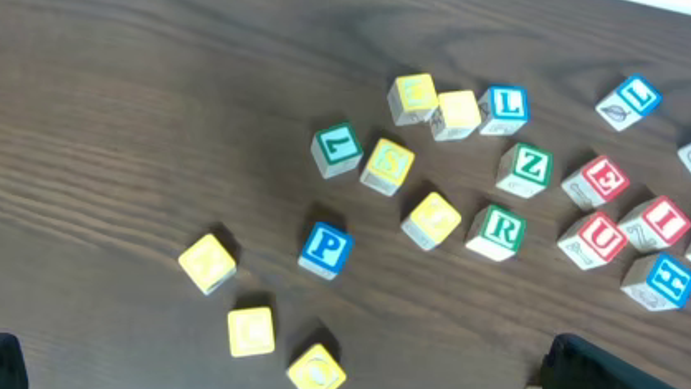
<question>How wide must the gripper open to fit around the pale block at [414, 95], in inches? Number only.</question>
<answer>1.6</answer>
<question>how wide the yellow block at [252, 340] is, in inches? Number only.</question>
<answer>1.1</answer>
<question>Identify the one closer to the camera: the pale block at [414, 95] or the yellow block at [252, 340].</question>
<answer>yellow block</answer>
